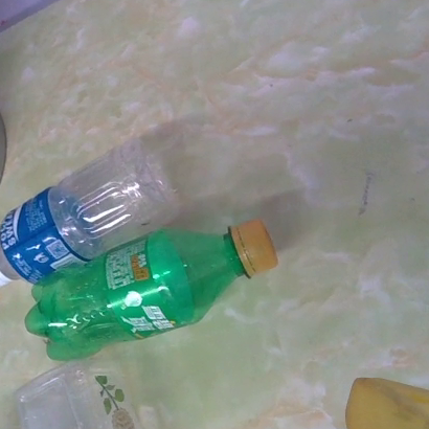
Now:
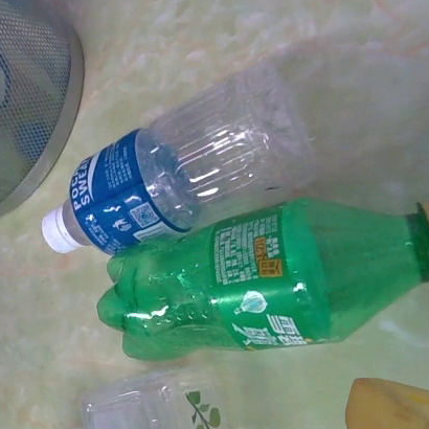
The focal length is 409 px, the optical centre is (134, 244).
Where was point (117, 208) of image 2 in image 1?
[37, 246]
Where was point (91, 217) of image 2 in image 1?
[17, 255]
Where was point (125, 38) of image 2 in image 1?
[38, 117]
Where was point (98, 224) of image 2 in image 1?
[23, 259]
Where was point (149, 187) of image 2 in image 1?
[59, 228]
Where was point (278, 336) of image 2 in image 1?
[153, 322]
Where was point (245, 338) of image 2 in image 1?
[132, 327]
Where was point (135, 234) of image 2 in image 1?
[52, 265]
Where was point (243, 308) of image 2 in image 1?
[127, 304]
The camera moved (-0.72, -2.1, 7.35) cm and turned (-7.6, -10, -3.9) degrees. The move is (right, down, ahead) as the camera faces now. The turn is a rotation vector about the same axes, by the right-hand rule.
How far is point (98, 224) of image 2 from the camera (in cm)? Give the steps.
In image 1: (23, 259)
Lens distortion: small
Corrected for the turn = (23, 259) rotated by (7.6, 10, 3.9) degrees = (98, 200)
Disparity in y = 200 - 224 = -24 px
Pixels from centre = 200 - 244 = -44 px
Depth = (focal length * move down - pixels from centre * move ahead) / disparity = (409 * (-2.1) - (-44) * 7.35) / (-24) = (-858.9 - (-323.4)) / (-24) = -535.5 / (-24) = 22.3 cm
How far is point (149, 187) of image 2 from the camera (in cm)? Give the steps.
In image 1: (59, 228)
Lens distortion: small
Corrected for the turn = (59, 228) rotated by (7.6, 10, 3.9) degrees = (134, 171)
Disparity in y = 171 - 187 = -16 px
Pixels from centre = 171 - 244 = -73 px
Depth = (focal length * move down - pixels from centre * move ahead) / disparity = (409 * (-2.1) - (-73) * 7.35) / (-16) = (-858.9 - (-536.55)) / (-16) = -322.35 / (-16) = 20.1 cm
